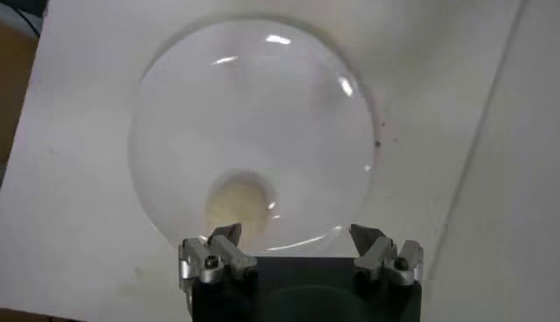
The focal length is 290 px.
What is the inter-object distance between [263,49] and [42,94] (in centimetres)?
27.0

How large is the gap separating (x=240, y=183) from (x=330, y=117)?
0.15 metres

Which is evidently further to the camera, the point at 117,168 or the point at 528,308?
the point at 528,308

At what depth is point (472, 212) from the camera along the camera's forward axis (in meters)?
0.42

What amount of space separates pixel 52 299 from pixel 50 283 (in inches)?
0.85

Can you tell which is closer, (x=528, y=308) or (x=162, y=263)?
(x=162, y=263)

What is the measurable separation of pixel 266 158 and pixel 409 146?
20.4 centimetres

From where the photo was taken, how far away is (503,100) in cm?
41.1

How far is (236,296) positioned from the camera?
135mm

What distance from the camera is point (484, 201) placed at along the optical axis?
0.42 meters

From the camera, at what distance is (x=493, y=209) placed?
41.2cm

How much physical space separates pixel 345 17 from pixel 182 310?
1.481 ft

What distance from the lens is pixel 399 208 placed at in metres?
0.41

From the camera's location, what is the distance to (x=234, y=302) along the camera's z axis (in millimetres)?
131

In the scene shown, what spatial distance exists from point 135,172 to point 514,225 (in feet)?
1.75

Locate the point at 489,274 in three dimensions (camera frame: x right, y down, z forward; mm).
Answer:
(304, 165, 419)

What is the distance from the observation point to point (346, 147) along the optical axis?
37.9 cm

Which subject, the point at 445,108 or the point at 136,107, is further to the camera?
the point at 445,108

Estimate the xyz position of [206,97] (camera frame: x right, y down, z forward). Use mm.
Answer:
(-95, -81, 357)

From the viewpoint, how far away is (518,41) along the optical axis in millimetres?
407

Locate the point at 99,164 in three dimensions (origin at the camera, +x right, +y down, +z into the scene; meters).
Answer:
(-0.229, 0.003, 0.354)
